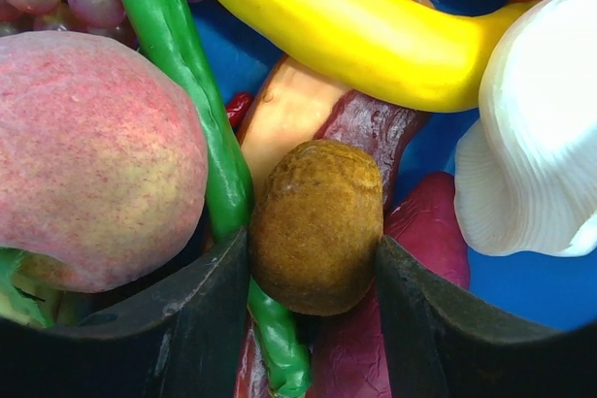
How long do you think the brown fruit located at x=315, y=232 is?
Options: 5.9 cm | 10.4 cm
5.9 cm
Looking at the brown fruit located at x=315, y=232, how wide is it?
Options: 4.2 cm | 2.0 cm
4.2 cm
Between the food located at x=560, y=145 and the brown fruit located at x=315, y=232, what's the distance?
Options: 7.9 cm | 4.9 cm
7.9 cm
So how far away from us is the food located at x=560, y=145 in this picture?
Options: 18.5 cm | 12.7 cm
12.7 cm
